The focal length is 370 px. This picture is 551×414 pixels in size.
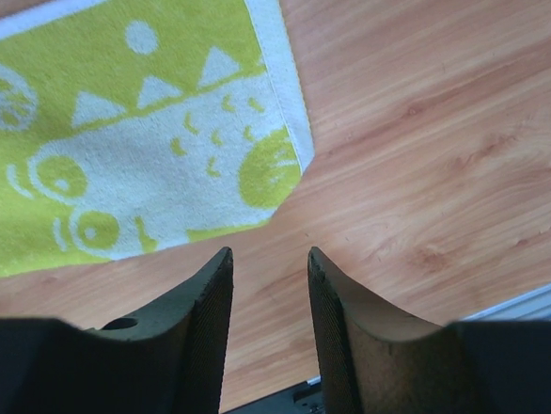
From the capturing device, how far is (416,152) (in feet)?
0.772

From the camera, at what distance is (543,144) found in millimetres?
250

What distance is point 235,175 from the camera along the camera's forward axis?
0.684 ft

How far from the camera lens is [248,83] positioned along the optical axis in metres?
0.188

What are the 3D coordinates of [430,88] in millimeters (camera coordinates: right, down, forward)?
(89, -68, 209)

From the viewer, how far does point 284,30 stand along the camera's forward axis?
0.577 ft

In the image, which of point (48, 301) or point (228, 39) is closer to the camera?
point (228, 39)

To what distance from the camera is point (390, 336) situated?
0.065 metres

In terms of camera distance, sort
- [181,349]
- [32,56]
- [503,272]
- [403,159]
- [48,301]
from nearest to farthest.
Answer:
[181,349], [32,56], [403,159], [48,301], [503,272]

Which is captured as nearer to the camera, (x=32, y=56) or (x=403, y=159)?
(x=32, y=56)

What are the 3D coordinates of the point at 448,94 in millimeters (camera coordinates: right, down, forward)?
(102, -66, 214)

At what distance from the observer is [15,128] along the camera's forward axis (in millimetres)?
178

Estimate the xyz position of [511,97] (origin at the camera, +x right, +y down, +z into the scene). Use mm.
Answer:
(146, -68, 223)

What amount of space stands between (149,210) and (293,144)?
90mm

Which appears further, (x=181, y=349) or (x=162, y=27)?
(x=162, y=27)

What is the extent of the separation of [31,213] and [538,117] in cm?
31.7

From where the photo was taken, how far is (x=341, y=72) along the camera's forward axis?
0.639 feet

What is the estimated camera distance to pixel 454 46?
19.7 centimetres

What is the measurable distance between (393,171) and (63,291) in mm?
243

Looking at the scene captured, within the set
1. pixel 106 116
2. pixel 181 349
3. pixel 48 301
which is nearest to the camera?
pixel 181 349

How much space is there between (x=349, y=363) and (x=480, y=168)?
0.232m

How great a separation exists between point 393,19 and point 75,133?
0.567ft

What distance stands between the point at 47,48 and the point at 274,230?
0.164 m
